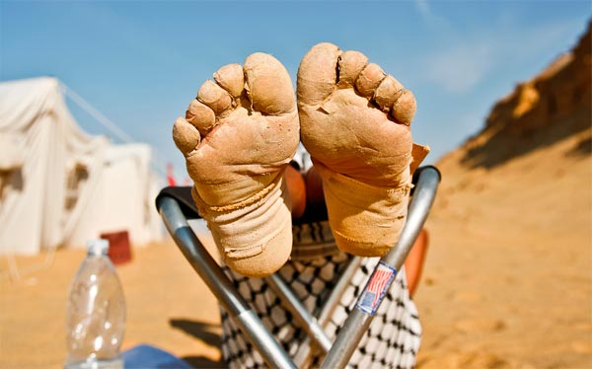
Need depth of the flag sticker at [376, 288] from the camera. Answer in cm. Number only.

83.8

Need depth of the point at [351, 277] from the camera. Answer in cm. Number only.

95.6

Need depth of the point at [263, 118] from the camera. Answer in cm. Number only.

75.0

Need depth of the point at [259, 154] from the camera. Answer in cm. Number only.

75.6

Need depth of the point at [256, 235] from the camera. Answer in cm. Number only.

77.5

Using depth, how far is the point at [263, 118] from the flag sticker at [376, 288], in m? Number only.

0.242

